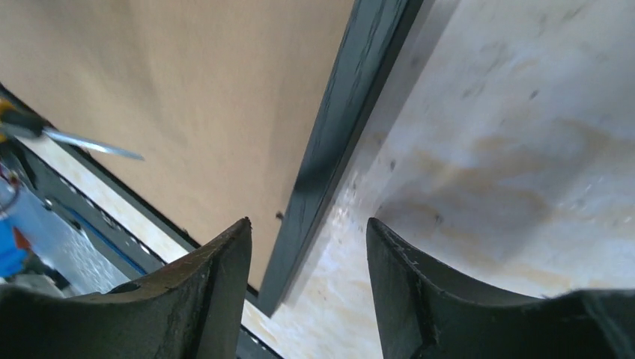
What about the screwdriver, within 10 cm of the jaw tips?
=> no
